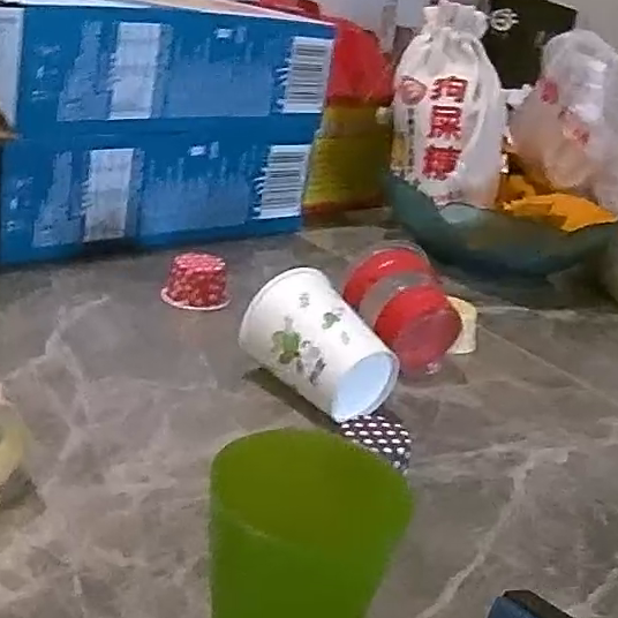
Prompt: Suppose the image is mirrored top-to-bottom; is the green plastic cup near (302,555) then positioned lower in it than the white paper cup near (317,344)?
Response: no

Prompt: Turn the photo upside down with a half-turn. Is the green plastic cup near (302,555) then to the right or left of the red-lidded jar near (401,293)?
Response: right

